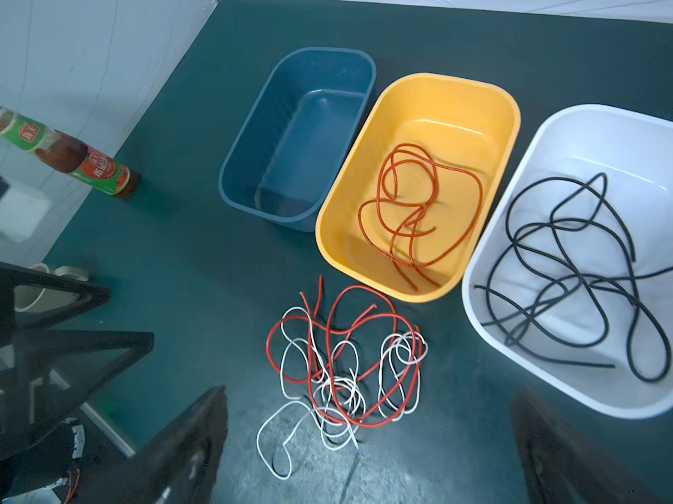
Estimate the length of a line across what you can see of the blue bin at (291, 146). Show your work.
Physical size ≈ 25.6 cm
Opposite edges: (260, 216), (332, 48)
Size in pixels = √((332 − 260)² + (216 − 48)²) = 183 px
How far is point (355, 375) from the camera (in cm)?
31.6
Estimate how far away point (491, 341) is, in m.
0.242
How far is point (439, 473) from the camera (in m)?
0.272
